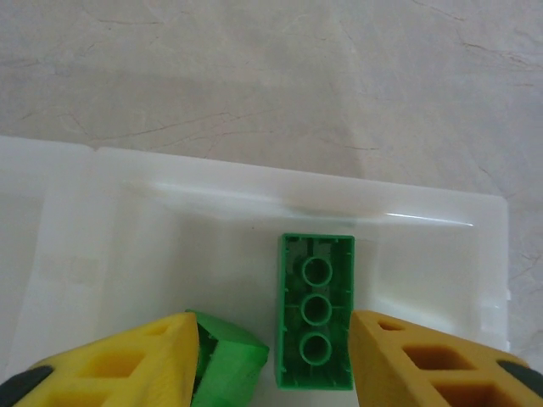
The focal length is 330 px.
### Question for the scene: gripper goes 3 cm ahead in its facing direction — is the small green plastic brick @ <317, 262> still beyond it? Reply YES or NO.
YES.

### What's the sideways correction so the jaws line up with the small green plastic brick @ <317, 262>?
Roughly 2.0 cm to the right.

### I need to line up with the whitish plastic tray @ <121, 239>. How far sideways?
That's 4.2 cm to the left.

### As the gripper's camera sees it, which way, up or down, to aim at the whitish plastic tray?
Needs to go up.

